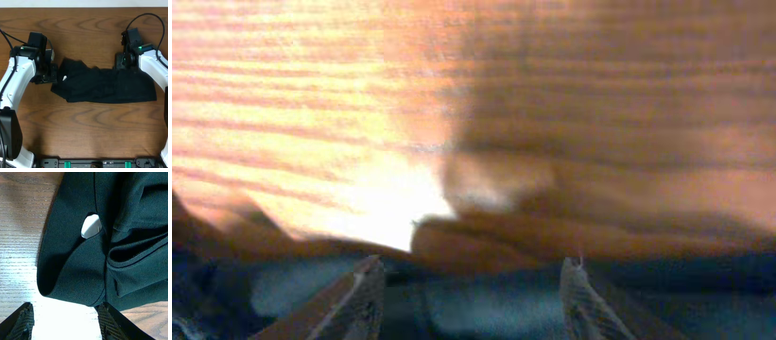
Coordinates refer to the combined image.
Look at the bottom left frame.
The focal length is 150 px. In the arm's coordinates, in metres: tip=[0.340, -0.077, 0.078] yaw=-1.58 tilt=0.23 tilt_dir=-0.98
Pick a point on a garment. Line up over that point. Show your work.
Garment: at (130, 242)
Going straight down, the gripper lands at: (51, 262)
Offset right in the picture ≈ 0.077 m
Offset up in the picture ≈ 0.028 m
Picture right, in the arm's axes = (cos(yaw), sin(yaw)) = (cos(-1.58), sin(-1.58)) = (-0.009, -1.000)
Picture up, in the arm's axes = (-sin(yaw), cos(yaw)) = (1.000, -0.009)
Move = offset right * picture right + offset up * picture up = 0.077 * (-0.009, -1.000) + 0.028 * (1.000, -0.009) = (0.027, -0.077) m
Target = tip + move = (0.340, -0.077) + (0.027, -0.077) = (0.367, -0.154) m
Length of the move = sqrt(0.027^2 + (-0.077)^2) = 0.082 m
Lined up before moving (within 0.02 m)? 0.082 >= 0.02, so no
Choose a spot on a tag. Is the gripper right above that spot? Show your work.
Tag: at (91, 225)
Going straight down, the gripper lands at: (51, 262)
Offset right in the picture ≈ 0.044 m
Offset up in the picture ≈ 0.041 m
Picture right, in the arm's axes = (cos(yaw), sin(yaw)) = (cos(-1.58), sin(-1.58)) = (-0.009, -1.000)
Picture up, in the arm's axes = (-sin(yaw), cos(yaw)) = (1.000, -0.009)
Move = offset right * picture right + offset up * picture up = 0.044 * (-0.009, -1.000) + 0.041 * (1.000, -0.009) = (0.041, -0.044) m
Target = tip + move = (0.340, -0.077) + (0.041, -0.044) = (0.381, -0.121) m
Length of the move = sqrt(0.041^2 + (-0.044)^2) = 0.060 m
Lined up (within 0.02 m)? 0.060 >= 0.02, so no
